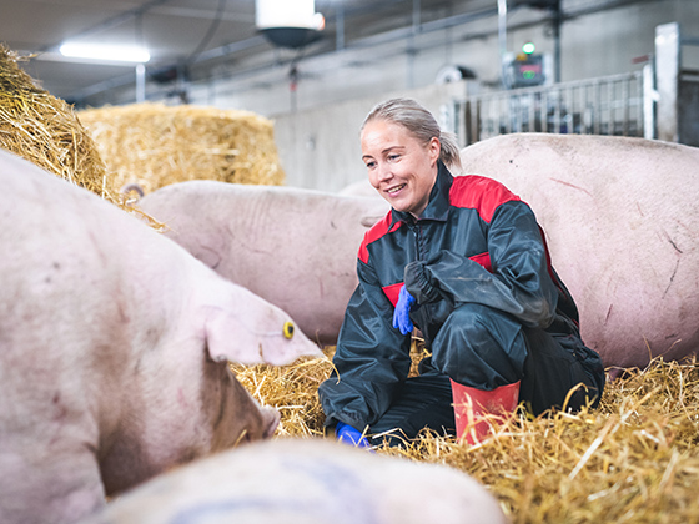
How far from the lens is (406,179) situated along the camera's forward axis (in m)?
2.14

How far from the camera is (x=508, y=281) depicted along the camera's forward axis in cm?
184

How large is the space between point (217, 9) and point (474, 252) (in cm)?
1001

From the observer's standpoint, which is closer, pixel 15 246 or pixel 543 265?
pixel 15 246

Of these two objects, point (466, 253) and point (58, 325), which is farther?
point (466, 253)

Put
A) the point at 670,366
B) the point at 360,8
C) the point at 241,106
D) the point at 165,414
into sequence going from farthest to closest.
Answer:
the point at 241,106 > the point at 360,8 > the point at 670,366 > the point at 165,414

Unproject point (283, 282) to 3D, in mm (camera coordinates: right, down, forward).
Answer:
(-317, 100, 3452)

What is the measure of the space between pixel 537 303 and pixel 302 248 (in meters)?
1.77

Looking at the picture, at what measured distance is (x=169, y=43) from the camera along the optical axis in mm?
13379

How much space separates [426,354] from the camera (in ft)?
8.89

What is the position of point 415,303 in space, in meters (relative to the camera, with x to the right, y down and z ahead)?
(0.19, 0.12, 2.07)

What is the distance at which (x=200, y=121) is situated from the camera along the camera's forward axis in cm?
575

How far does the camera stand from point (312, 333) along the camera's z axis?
3529 millimetres

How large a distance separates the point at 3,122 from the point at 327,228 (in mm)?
1560

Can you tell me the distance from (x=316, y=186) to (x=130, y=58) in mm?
4472

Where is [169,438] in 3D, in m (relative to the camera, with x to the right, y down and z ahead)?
(-0.35, 0.34, 1.37)

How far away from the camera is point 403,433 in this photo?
6.61ft

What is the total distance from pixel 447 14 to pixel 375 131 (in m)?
9.20

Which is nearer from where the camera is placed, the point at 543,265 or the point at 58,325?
the point at 58,325

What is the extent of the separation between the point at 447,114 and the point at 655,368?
3.76 metres

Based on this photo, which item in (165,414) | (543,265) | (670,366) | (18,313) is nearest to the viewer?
(18,313)

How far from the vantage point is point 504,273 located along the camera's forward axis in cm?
188

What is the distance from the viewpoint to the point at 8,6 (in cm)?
1088
